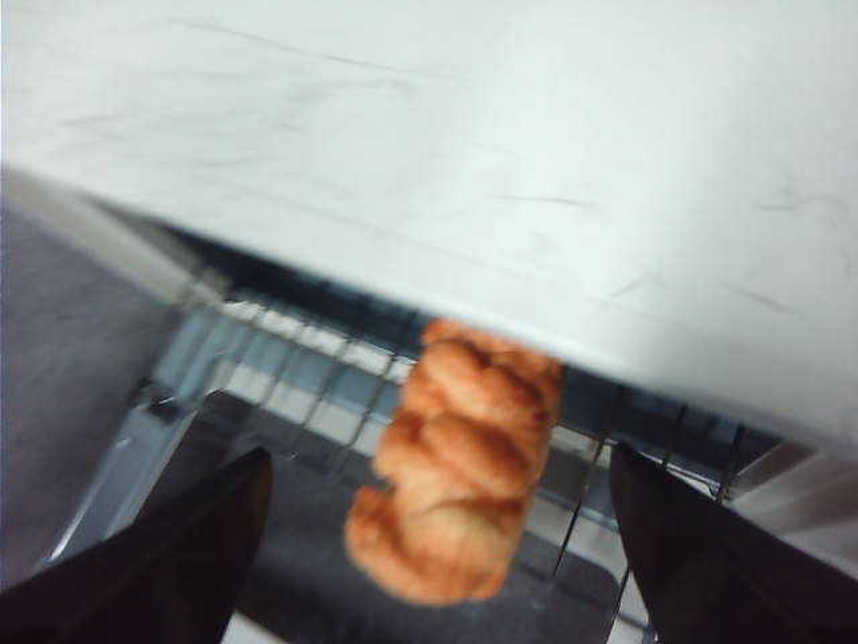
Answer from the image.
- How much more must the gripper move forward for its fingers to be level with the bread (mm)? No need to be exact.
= 56
